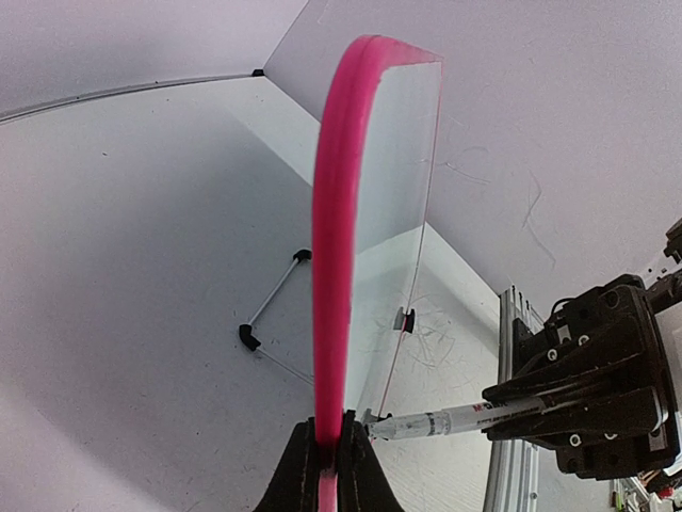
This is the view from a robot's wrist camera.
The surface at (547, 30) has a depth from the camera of 0.501 m.
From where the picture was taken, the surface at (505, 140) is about 0.625 m away.
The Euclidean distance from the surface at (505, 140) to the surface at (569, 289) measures 0.360 m.
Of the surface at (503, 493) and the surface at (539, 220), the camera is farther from the surface at (539, 220).
